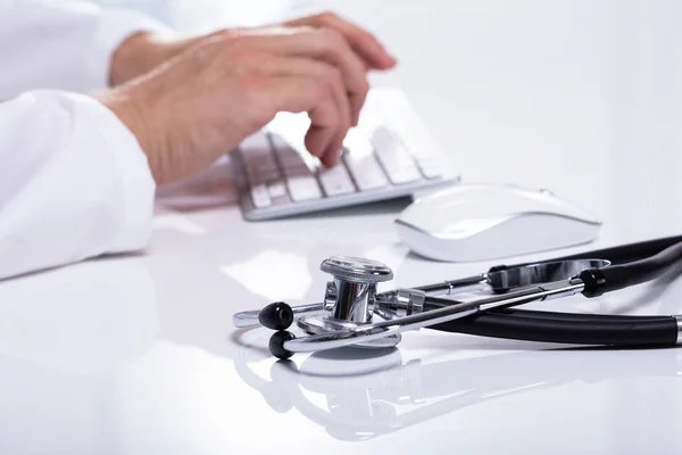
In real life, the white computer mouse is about 111 millimeters long.
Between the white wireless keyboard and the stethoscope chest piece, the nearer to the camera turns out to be the stethoscope chest piece.
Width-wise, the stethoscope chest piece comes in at 39 millimeters.
